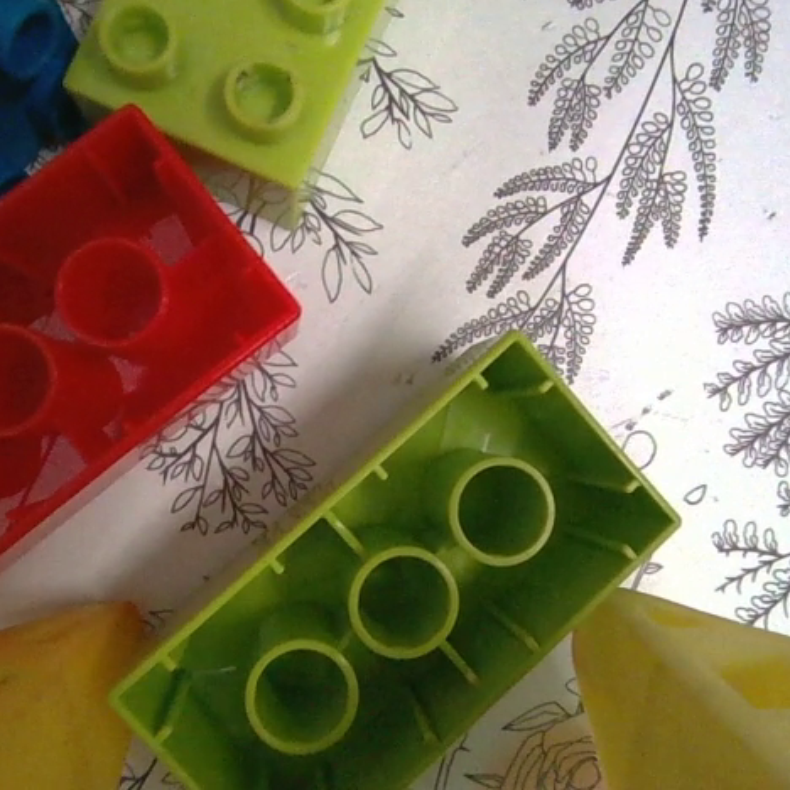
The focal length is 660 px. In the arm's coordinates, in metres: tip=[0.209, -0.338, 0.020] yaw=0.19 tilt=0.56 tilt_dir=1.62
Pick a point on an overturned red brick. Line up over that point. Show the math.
Overturned red brick: at (17, 385)
Spot straight below the gripper: (356, 626)
Offset right in the image ≈ -0.041 m
Offset up in the image ≈ 0.033 m
Image right, in the arm's axes = (cos(yaw), sin(yaw)) = (cos(0.19), sin(0.19)) = (0.982, 0.189)
Image up, in the arm's axes = (-sin(yaw), cos(yaw)) = (-0.189, 0.982)
Move = offset right · image right + offset up · image up = -0.041 · (0.982, 0.189) + 0.033 · (-0.189, 0.982) = (-0.046, 0.025) m
Target = tip + move = (0.209, -0.338) + (-0.046, 0.025) = (0.163, -0.313) m
Length of the move = √((-0.046)² + 0.025²) = 0.052 m
Already lined up (within 0.02 m)? 0.052 ≥ 0.02, so no
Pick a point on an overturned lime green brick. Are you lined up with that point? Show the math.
Overturned lime green brick: at (405, 596)
Spot straight below the gripper: (356, 626)
Offset right in the image ≈ 0.007 m
Offset up in the image ≈ 0.005 m
Image right, in the arm's axes = (cos(yaw), sin(yaw)) = (cos(0.19), sin(0.19)) = (0.982, 0.189)
Image up, in the arm's axes = (-sin(yaw), cos(yaw)) = (-0.189, 0.982)
Move = offset right · image right + offset up · image up = 0.007 · (0.982, 0.189) + 0.005 · (-0.189, 0.982) = (0.006, 0.006) m
Target = tip + move = (0.209, -0.338) + (0.006, 0.006) = (0.215, -0.332) m
Length of the move = √(0.006² + 0.006²) = 0.008 m
Lined up (within 0.02 m)? 0.008 < 0.02, so yes
